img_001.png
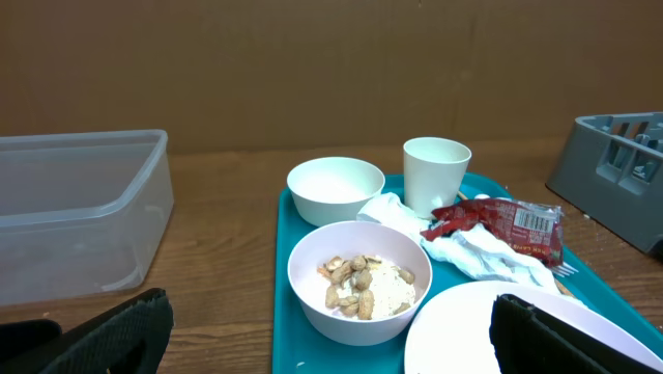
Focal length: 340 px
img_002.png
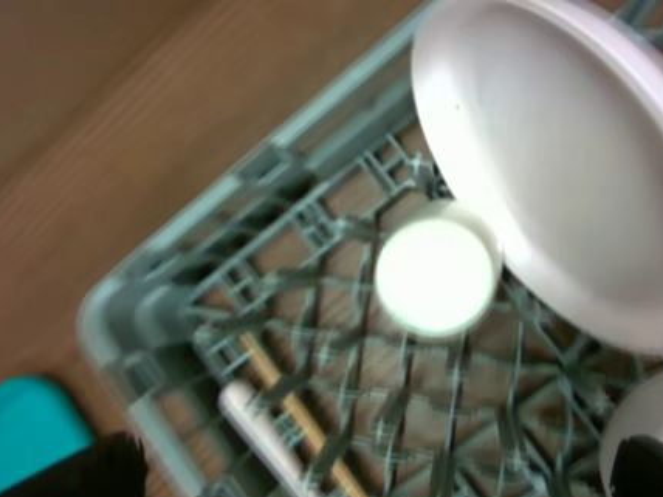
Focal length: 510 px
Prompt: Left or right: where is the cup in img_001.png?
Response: right

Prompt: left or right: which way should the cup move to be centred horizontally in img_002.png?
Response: left

